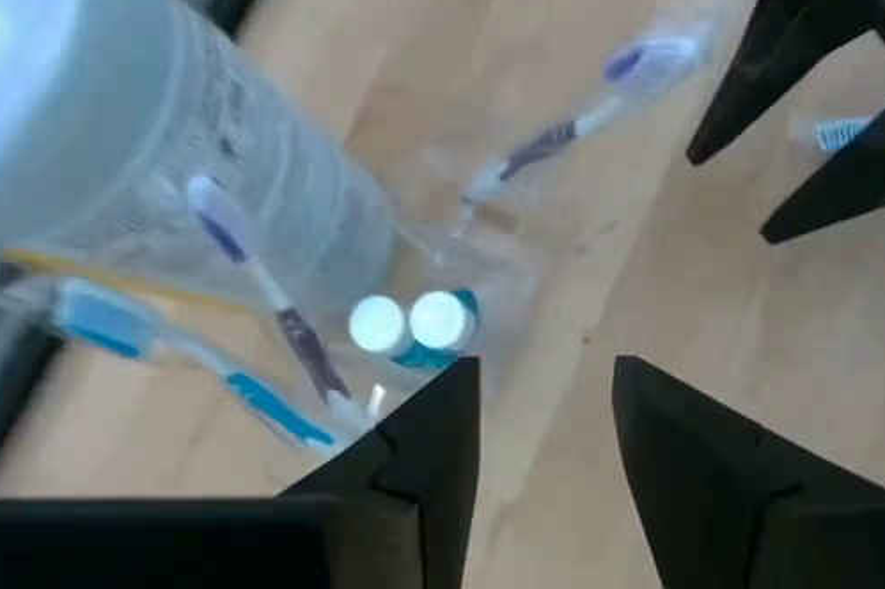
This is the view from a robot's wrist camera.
From the image, the width of the white cap near (444, 321) is estimated at 2.5 cm.
